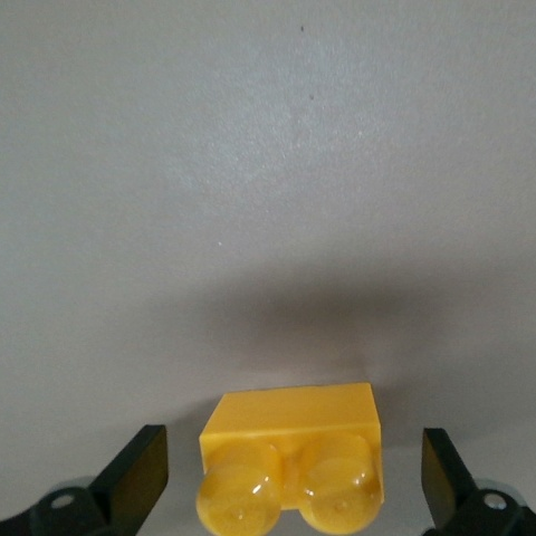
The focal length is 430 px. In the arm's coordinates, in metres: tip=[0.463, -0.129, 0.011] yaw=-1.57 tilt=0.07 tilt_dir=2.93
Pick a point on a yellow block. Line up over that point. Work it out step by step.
Yellow block: pixel (292, 469)
Spot straight below the gripper: (296, 436)
Error right in the picture ≈ 0.000 m
Error up in the picture ≈ -0.001 m
Picture right, in the arm's axes = (cos(yaw), sin(yaw)) = (cos(-1.57), sin(-1.57)) = (0.001, -1.000)
Picture up, in the arm's axes = (-sin(yaw), cos(yaw)) = (1.000, 0.001)
Move = error right × picture right + error up × picture up = 0.000 × (0.001, -1.000) + (-0.001) × (1.000, 0.001) = (-0.001, 0.000) m
Goal = tip + move = (0.463, -0.129) + (-0.001, 0.000) = (0.462, -0.129) m
Length of the move = √((-0.001)² + 0.000²) = 0.001 m
Lined up already (within 0.02 m)? 0.001 < 0.02, so yes
